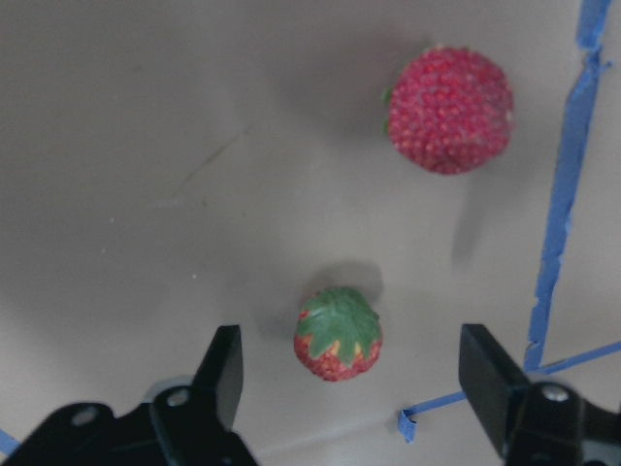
Tell me the distance from the camera to the point at (496, 100). Use cm. Digits only.
Answer: 10.3
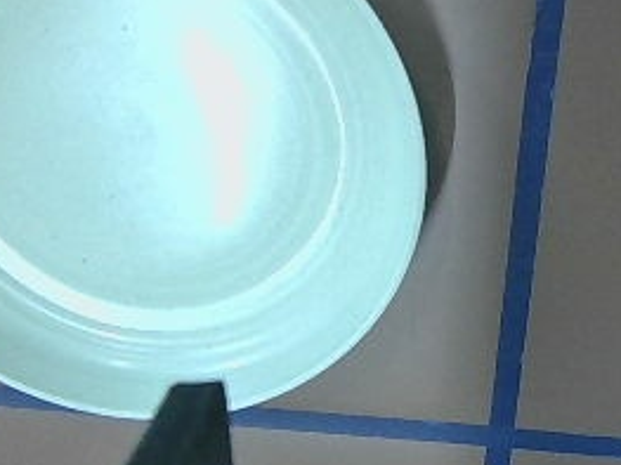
Tell me the distance from the camera to the point at (471, 345). Use cm. Digits only.
Answer: 40.7
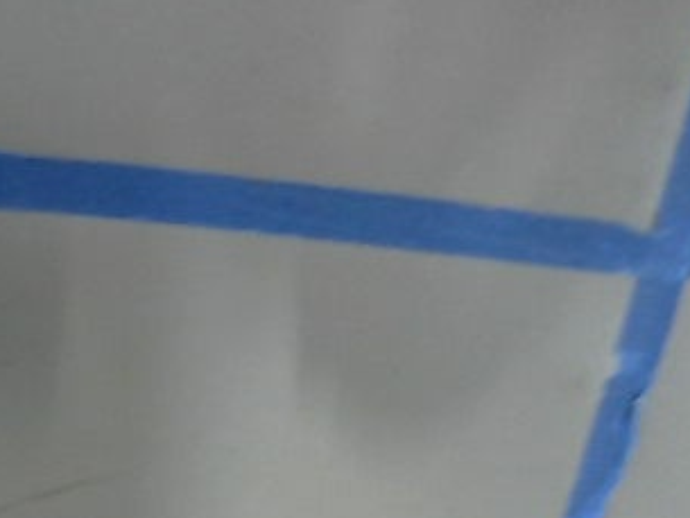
Tell me the distance from the camera to the point at (19, 143). Use cm. Digits only.
Answer: 17.4
